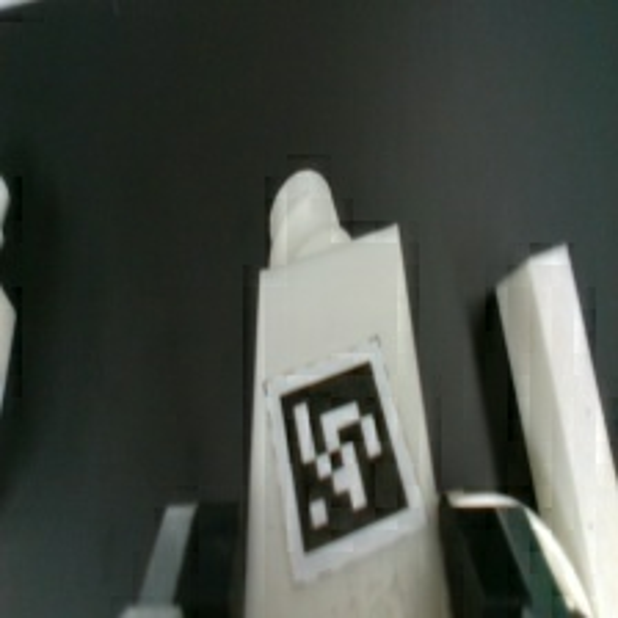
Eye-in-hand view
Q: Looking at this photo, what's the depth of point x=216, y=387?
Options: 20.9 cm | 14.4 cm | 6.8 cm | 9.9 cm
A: 20.9 cm
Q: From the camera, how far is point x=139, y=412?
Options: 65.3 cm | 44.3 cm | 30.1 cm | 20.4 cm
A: 20.4 cm
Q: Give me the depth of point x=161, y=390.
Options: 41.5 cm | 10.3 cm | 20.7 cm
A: 20.7 cm
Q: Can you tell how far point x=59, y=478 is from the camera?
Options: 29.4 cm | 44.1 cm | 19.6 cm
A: 19.6 cm
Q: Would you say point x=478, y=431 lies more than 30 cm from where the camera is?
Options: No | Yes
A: No
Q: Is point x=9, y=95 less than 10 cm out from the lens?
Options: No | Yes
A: No
